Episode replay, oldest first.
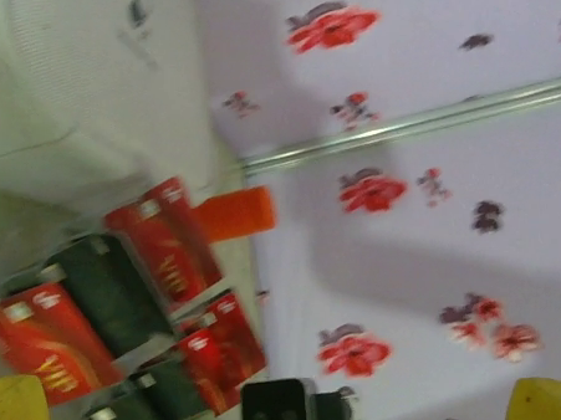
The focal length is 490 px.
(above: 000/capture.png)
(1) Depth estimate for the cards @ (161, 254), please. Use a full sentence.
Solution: Measured from the camera, the cards @ (161, 254) are 12.7 inches away.
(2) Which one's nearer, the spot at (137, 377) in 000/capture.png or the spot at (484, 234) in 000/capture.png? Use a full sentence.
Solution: Of the spot at (137, 377) in 000/capture.png and the spot at (484, 234) in 000/capture.png, the shallower in depth is the spot at (137, 377) in 000/capture.png.
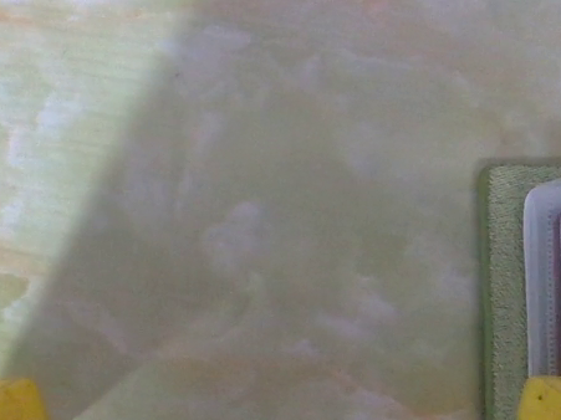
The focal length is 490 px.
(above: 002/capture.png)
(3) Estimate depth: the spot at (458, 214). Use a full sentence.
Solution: Relative to the camera, the spot at (458, 214) sits at a depth of 4.2 inches.
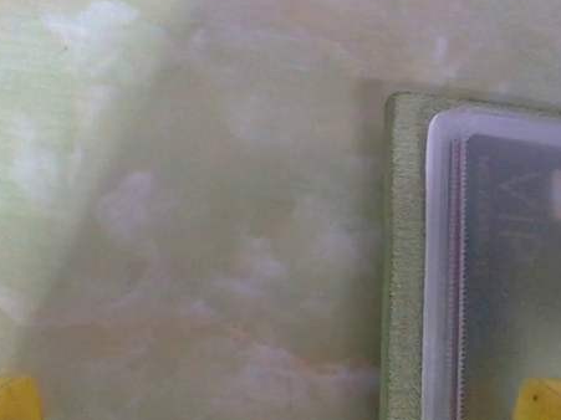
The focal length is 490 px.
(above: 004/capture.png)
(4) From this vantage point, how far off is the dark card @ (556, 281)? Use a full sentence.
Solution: From where the picture was taken, the dark card @ (556, 281) is about 4.3 inches away.
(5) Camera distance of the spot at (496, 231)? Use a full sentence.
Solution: The z-distance from the camera to the spot at (496, 231) is 4.2 inches.
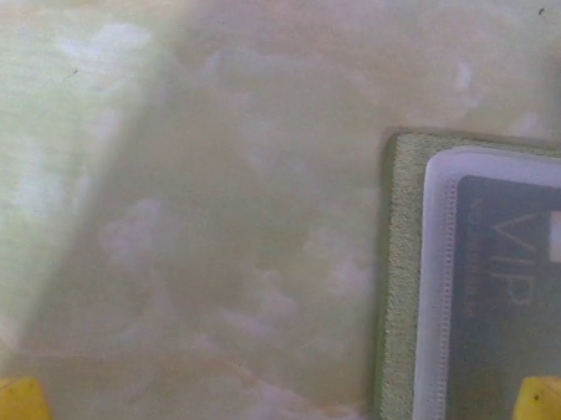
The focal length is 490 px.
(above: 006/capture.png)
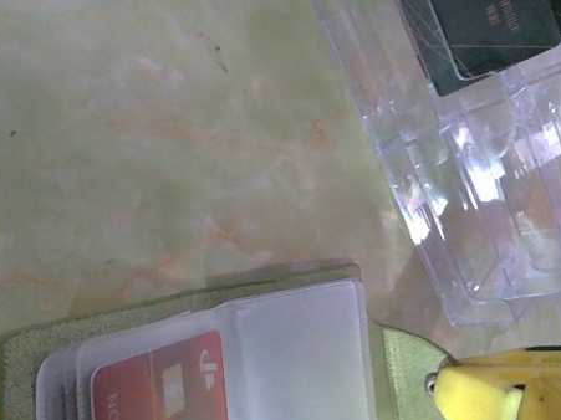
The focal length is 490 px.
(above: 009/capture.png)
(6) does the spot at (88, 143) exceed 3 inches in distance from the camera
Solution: Yes
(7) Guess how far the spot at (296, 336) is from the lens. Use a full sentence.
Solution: The camera sees the spot at (296, 336) at a depth of 6.7 inches.
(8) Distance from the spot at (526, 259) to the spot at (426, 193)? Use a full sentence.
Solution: A string stretched from the spot at (426, 193) to the spot at (526, 259) would measure 2.7 inches.
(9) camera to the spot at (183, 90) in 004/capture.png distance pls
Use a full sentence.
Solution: The depth of the spot at (183, 90) in 004/capture.png is 4.3 inches.
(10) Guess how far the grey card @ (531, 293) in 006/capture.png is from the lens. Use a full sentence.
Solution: In camera coordinates, the grey card @ (531, 293) in 006/capture.png has a depth of 4.5 inches.
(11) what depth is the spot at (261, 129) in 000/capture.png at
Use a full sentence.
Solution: The image puts the spot at (261, 129) in 000/capture.png at a depth of 32.8 inches.
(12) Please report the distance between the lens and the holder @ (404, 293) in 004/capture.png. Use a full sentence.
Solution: Along the camera's viewing axis, the holder @ (404, 293) in 004/capture.png is 4.1 inches out.
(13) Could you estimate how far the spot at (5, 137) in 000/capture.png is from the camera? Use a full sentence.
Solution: The estimated depth of the spot at (5, 137) in 000/capture.png from the camera is 9.7 inches.
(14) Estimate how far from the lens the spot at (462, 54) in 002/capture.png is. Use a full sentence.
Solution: The camera sees the spot at (462, 54) in 002/capture.png at a depth of 4.4 inches.
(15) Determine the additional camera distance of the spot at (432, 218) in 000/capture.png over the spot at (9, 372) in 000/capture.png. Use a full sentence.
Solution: Relative to the spot at (9, 372) in 000/capture.png, the spot at (432, 218) in 000/capture.png is further back by 21.3 inches.
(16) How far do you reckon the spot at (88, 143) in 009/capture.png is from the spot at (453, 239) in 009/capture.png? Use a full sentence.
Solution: Between the spot at (88, 143) in 009/capture.png and the spot at (453, 239) in 009/capture.png, the distance is 7.6 inches.
